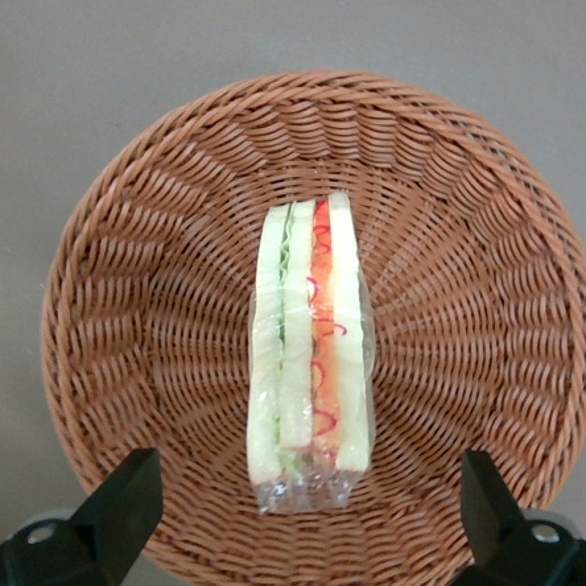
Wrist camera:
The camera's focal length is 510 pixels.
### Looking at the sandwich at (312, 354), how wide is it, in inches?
Approx. 2.1 inches

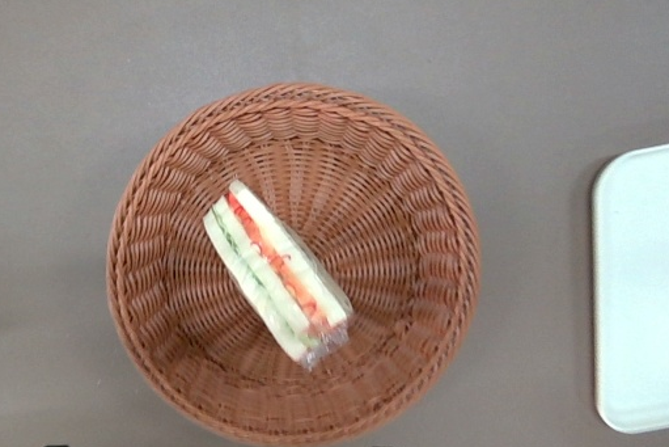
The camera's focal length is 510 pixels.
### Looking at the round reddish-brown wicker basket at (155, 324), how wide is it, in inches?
Approx. 11.5 inches

